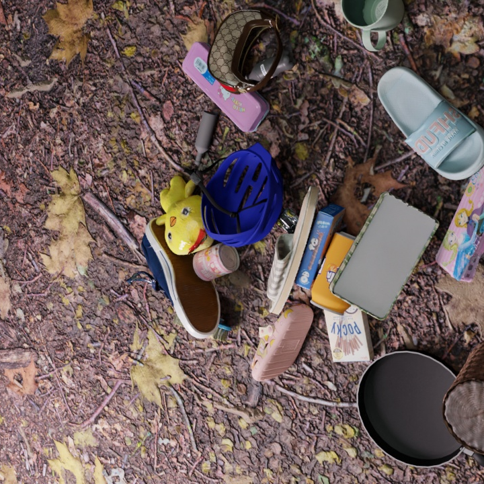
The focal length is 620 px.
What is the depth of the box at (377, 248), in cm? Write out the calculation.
Edges: (412, 205), (355, 306)
Physical size across the view ≈ 20.1 cm
Size in pixels = √((412 - 355)² + (306 - 205)²) = 116 px
Depth = focal length · physical size / size in pixels = 620 · 20.1 / 116 = 107.4 cm
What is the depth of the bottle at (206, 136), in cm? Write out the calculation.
Edges: (211, 113), (196, 166)
Physical size across the view ≈ 11.6 cm
Size in pixels = √((211 - 196)² + (166 - 113)²) = 55 px
Depth = focal length · physical size / size in pixels = 620 · 11.6 / 55 = 130.8 cm
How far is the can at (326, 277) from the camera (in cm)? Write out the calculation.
Edges: (336, 232), (332, 312)
Physical size across the view ≈ 14.7 cm
Size in pixels = √((336 - 332)² + (312 - 232)²) = 80 px
Depth = focal length · physical size / size in pixels = 620 · 14.7 / 80 = 113.9 cm
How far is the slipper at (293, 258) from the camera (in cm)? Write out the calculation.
Edges: (310, 187), (271, 313)
Physical size across the view ≈ 25.0 cm
Size in pixels = √((310 - 271)² + (313 - 187)²) = 132 px
Depth = focal length · physical size / size in pixels = 620 · 25.0 / 132 = 117.4 cm
